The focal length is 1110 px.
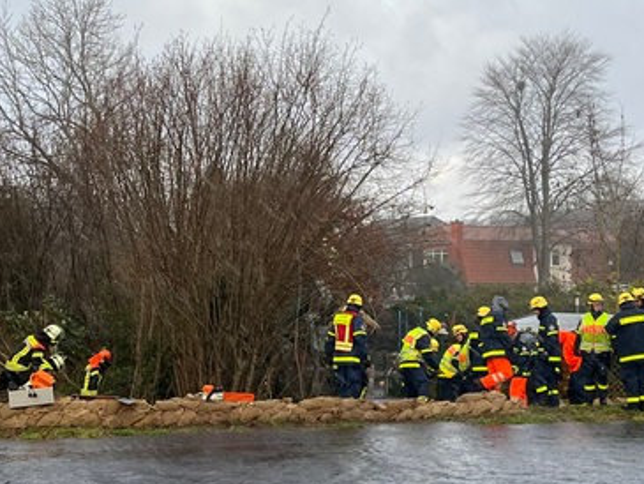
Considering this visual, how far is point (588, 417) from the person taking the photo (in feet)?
53.3

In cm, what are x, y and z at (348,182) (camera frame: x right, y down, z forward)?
(42, -97, 1852)

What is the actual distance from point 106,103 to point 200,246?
3363mm

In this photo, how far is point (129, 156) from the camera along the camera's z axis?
17.8 m

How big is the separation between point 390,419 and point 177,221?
15.1 feet

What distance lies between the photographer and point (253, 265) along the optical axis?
1711cm

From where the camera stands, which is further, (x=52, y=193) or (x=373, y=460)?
(x=52, y=193)

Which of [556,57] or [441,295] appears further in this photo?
[556,57]

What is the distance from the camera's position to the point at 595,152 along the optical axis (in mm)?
51391

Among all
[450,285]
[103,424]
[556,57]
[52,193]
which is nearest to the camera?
[103,424]

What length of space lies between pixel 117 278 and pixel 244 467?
317 inches

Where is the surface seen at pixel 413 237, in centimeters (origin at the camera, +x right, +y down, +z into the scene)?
(210, -10, 2627)

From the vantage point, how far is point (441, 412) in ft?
52.0

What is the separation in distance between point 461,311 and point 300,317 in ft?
41.3

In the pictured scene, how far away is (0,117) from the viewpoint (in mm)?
31093

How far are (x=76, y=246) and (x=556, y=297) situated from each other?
20896 millimetres

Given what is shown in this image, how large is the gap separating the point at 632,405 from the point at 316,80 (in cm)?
691

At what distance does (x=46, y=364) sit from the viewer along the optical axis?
16316 mm

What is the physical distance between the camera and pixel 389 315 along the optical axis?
27745mm

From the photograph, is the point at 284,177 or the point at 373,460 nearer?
the point at 373,460

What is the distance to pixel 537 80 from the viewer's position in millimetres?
56208

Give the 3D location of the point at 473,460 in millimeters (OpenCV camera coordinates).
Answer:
(1509, 2190, 11427)

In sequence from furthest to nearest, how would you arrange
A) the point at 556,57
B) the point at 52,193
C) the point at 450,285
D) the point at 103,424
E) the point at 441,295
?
the point at 556,57
the point at 450,285
the point at 441,295
the point at 52,193
the point at 103,424
